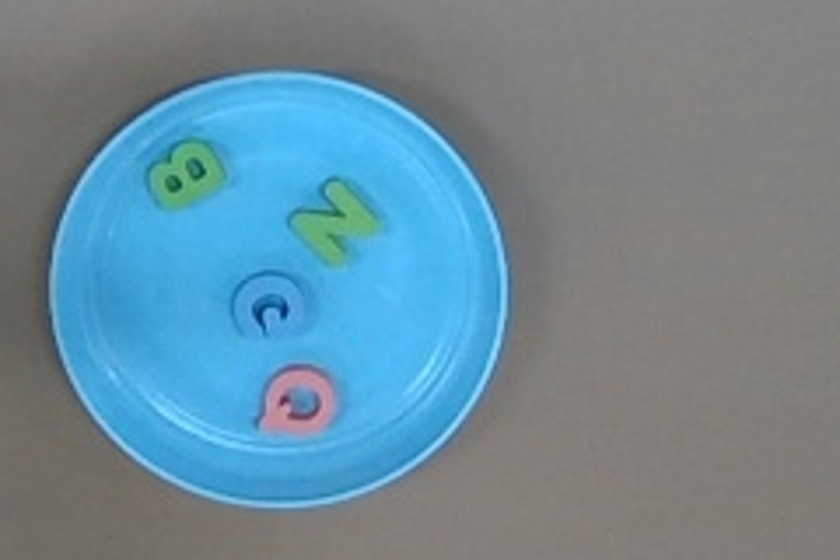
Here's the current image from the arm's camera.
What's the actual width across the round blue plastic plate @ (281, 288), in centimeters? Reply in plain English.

Measured across, the round blue plastic plate @ (281, 288) comes to 19.7 centimeters.

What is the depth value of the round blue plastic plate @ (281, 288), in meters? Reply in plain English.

The round blue plastic plate @ (281, 288) sits 0.601 meters from the camera.

